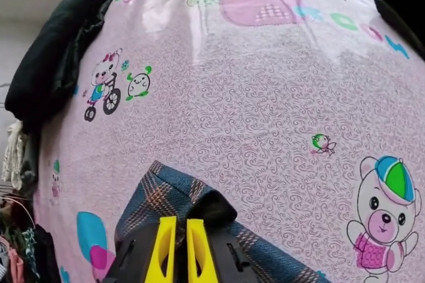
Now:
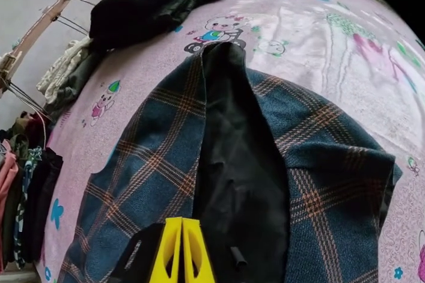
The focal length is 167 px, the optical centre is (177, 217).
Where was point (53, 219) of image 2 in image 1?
[66, 282]
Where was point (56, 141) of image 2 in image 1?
[40, 218]
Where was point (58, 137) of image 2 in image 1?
[40, 214]
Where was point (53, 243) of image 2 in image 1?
out of view
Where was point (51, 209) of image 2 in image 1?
[61, 276]
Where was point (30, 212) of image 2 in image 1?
out of view
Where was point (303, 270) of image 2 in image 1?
out of view
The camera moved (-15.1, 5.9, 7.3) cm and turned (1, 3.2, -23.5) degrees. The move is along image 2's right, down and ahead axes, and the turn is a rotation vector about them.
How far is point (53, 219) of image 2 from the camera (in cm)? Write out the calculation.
Same point in image 1: (66, 282)
Lens distortion: too large to triangulate
Depth by eye ≈ 47.1 cm
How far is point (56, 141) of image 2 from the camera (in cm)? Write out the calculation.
Same point in image 1: (40, 218)
Lens distortion: too large to triangulate
Depth by eye ≈ 55.6 cm
